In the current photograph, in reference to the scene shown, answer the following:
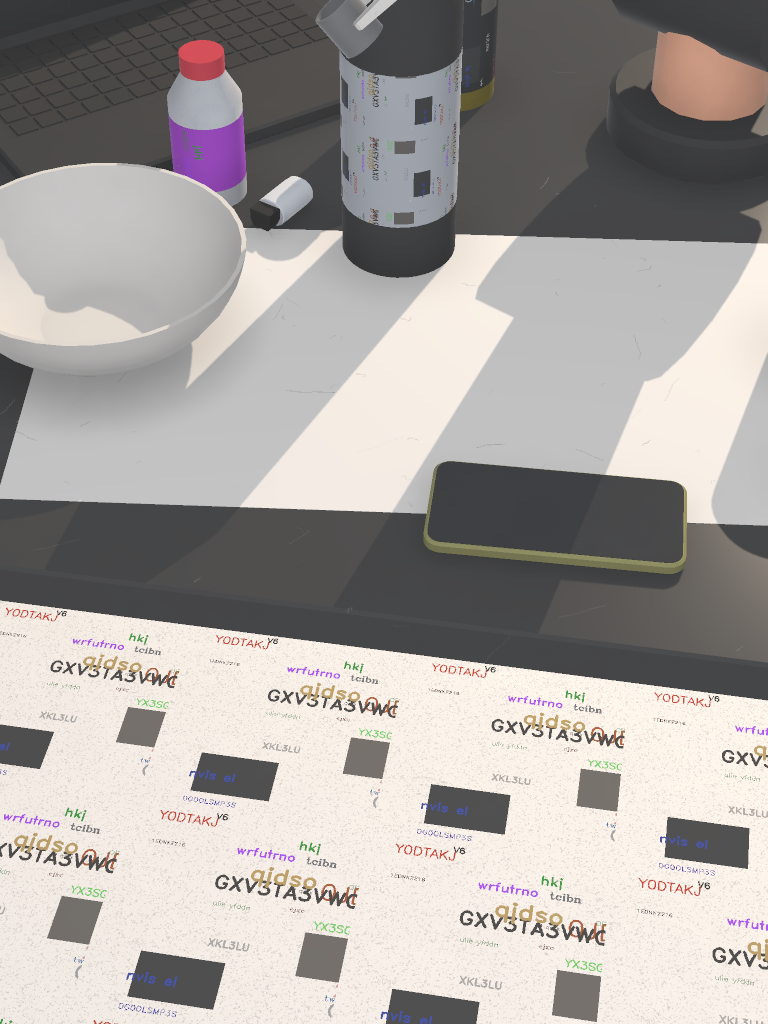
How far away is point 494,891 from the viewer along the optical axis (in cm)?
178.1

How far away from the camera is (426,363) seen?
3.760 ft

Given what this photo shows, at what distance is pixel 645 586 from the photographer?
100.8 cm

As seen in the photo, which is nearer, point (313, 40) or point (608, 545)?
point (608, 545)

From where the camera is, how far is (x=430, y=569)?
1.017 metres

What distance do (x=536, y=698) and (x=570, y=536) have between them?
0.953m

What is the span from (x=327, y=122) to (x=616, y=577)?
0.493m

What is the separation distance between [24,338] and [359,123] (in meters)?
0.250

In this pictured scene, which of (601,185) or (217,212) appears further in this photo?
(601,185)

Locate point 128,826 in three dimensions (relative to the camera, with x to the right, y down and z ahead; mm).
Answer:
(-256, 315, 1835)

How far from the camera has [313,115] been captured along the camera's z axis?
4.396 feet

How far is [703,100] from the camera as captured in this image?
1.274 metres

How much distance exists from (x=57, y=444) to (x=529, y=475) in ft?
0.921

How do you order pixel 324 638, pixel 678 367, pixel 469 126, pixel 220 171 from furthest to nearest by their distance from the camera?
pixel 469 126, pixel 220 171, pixel 678 367, pixel 324 638

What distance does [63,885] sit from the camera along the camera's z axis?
178.4cm

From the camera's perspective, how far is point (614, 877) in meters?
1.793

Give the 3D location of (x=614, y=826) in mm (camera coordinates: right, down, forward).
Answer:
(231, 315, 1837)

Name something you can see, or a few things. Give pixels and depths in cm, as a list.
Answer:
- phone (557, 517): 103.5 cm
- bowl (112, 266): 120.5 cm
